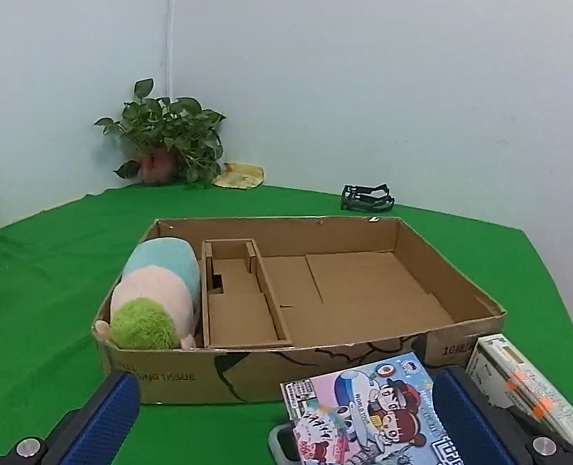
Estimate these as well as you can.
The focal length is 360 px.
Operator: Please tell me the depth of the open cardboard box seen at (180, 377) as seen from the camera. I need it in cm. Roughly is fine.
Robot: About 30cm.
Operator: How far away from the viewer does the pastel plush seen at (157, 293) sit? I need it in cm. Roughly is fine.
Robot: Close to 32cm.
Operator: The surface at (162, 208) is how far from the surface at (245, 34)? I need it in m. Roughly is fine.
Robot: They're about 0.70m apart.
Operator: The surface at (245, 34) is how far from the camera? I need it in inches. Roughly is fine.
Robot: Looks like 45in.
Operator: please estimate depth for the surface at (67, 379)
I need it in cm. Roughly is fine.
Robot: About 33cm.
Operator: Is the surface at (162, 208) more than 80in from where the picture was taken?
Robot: no
